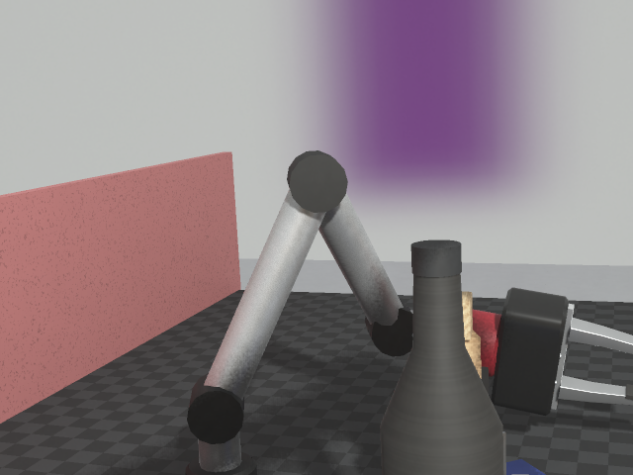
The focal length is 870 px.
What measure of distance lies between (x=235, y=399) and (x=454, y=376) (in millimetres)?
355

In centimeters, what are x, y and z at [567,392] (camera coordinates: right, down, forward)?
(26.6, 16.4, 92.2)

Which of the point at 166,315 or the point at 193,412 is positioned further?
the point at 166,315

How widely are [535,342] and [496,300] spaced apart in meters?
0.717

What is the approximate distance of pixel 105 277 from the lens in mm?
1322

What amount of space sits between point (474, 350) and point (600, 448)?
0.346 metres

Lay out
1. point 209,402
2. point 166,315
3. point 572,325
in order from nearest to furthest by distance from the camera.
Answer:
point 209,402 < point 572,325 < point 166,315

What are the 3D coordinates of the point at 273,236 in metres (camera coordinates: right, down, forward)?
(-0.041, -0.001, 0.821)

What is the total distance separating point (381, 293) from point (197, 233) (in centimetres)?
75.9

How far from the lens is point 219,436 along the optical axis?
83.0cm

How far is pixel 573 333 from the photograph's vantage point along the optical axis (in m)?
0.887

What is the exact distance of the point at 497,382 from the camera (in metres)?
0.922

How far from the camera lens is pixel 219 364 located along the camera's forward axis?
0.835m

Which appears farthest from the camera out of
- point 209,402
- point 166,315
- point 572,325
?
point 166,315

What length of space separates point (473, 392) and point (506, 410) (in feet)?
1.874

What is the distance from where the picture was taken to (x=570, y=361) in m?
1.229

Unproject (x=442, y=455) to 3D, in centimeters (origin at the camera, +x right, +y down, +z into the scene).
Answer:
(7.3, 12.7, 50.6)

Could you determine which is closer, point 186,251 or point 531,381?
point 531,381

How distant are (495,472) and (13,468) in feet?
2.085

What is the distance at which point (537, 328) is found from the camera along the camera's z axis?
34.48 inches

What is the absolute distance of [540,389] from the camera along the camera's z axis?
90.8 centimetres

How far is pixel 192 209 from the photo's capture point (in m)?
1.588
